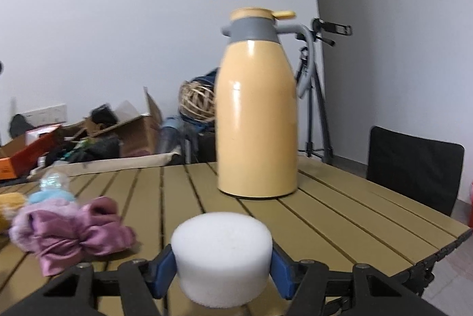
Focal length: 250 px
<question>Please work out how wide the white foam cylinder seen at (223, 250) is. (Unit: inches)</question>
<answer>1.9 in.</answer>
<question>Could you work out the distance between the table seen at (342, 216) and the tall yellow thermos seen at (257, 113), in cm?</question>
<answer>19.1 cm.</answer>
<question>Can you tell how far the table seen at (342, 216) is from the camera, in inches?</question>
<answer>12.5 in.</answer>
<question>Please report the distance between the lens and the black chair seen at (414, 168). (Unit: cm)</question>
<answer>48.5 cm.</answer>
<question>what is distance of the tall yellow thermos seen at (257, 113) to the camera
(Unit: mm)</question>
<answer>360 mm.</answer>
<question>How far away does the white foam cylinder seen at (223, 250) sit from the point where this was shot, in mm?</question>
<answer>115 mm.</answer>
